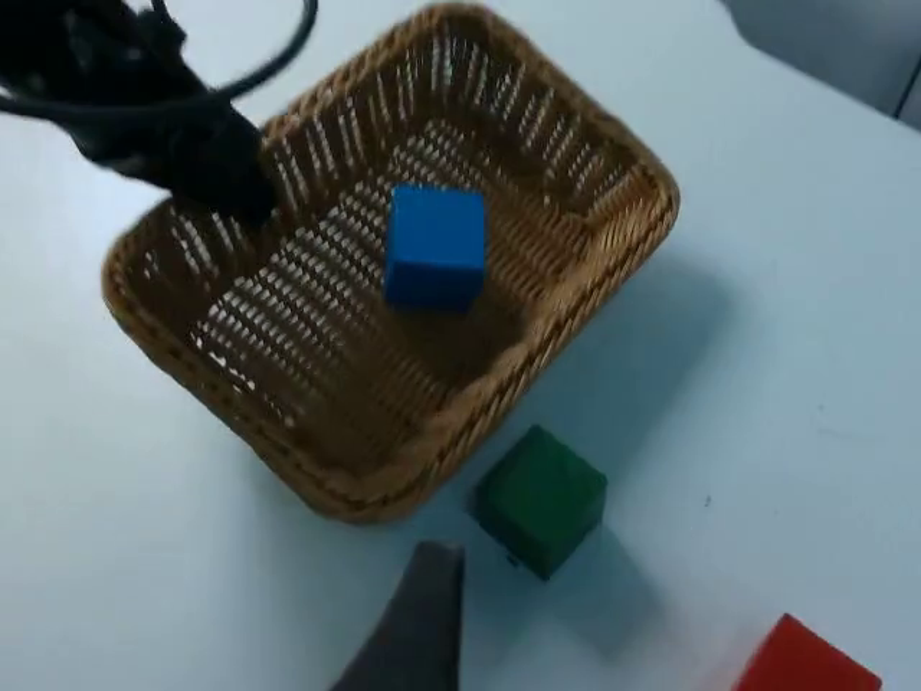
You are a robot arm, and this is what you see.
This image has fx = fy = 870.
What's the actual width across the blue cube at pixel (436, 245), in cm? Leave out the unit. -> 5.7
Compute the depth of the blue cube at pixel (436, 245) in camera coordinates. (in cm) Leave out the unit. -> 50.4
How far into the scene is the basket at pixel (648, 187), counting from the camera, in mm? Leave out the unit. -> 521
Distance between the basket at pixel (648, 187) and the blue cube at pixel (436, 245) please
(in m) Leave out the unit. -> 0.131
